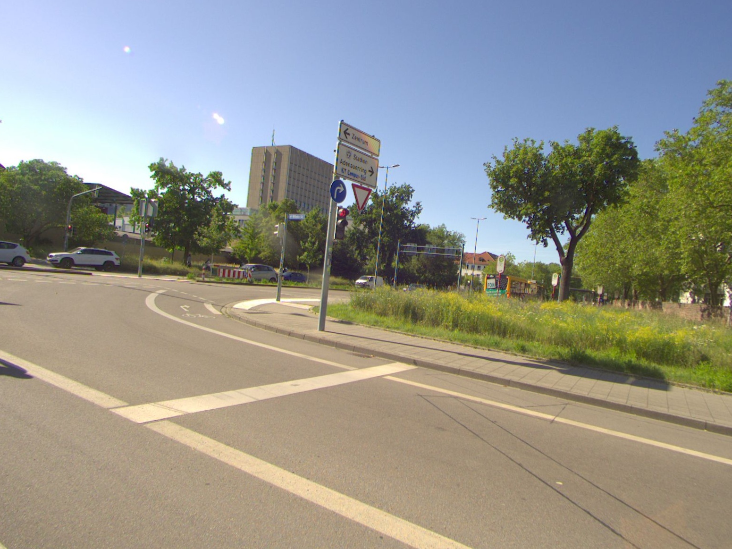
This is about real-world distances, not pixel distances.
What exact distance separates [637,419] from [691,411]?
3.94ft

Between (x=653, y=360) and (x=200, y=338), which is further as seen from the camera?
(x=653, y=360)

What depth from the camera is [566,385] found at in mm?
8669

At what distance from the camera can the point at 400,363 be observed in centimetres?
966

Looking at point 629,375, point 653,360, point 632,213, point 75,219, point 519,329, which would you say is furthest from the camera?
point 75,219

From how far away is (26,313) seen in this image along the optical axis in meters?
9.95

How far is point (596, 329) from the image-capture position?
12.3 metres

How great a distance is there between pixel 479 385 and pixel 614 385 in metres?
2.99

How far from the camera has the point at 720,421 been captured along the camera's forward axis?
7.05 metres

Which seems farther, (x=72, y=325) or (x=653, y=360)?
(x=653, y=360)

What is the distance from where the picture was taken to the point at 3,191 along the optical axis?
37692mm

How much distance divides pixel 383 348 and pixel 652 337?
262 inches

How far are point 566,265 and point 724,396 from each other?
18228 millimetres

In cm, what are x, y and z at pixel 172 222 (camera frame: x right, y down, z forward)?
(-2070, -540, 5048)

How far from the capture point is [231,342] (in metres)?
9.66

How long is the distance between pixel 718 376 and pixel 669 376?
35.1 inches

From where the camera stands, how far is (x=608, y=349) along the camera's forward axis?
11752 millimetres

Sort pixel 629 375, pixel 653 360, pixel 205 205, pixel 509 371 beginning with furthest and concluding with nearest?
pixel 205 205
pixel 653 360
pixel 629 375
pixel 509 371

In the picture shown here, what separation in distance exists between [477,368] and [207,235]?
4119 cm

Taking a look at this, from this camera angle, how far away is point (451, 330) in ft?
46.1

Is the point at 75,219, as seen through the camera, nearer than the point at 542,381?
No

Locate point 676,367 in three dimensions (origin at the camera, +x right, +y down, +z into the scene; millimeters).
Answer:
(7213, 2091, 10622)

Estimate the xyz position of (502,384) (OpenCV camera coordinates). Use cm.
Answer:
(255, 199, 861)
